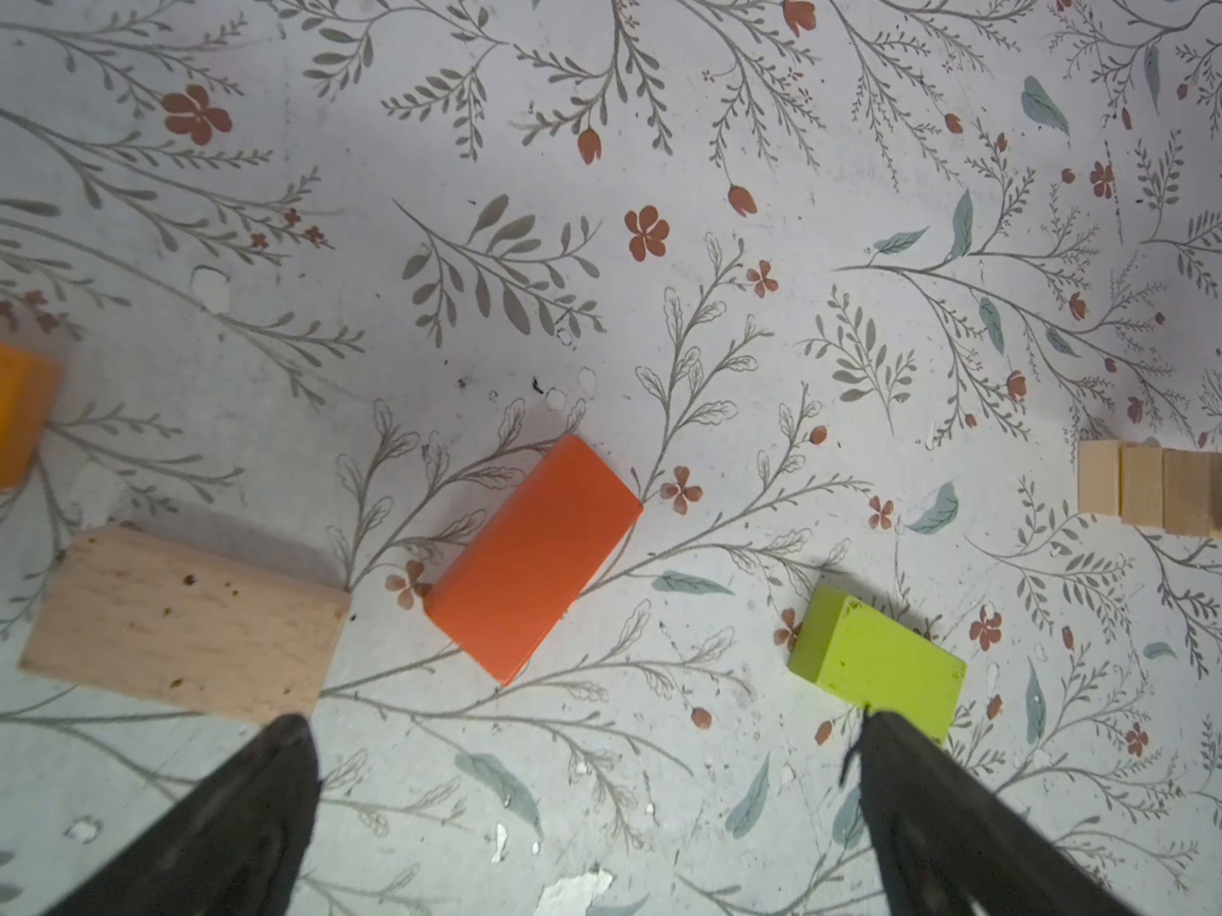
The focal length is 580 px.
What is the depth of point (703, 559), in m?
0.192
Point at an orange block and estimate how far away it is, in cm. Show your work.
Pixel: (509, 589)
Edge pixels: (492, 520), (579, 594)
Apparent size = sqrt((579 - 492)^2 + (594 - 520)^2) = 114 px
Real size ≈ 3.1 cm
Distance from the camera = focal length * real size / apparent size = 580 * 3.1 / 114 = 15.8 cm
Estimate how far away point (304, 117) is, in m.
0.158
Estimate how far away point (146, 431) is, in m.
0.143
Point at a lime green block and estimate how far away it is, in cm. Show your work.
Pixel: (857, 653)
Edge pixels: (858, 706), (901, 625)
Apparent size = sqrt((901 - 858)^2 + (706 - 625)^2) = 92 px
Real size ≈ 2.9 cm
Distance from the camera = focal length * real size / apparent size = 580 * 2.9 / 92 = 18.3 cm
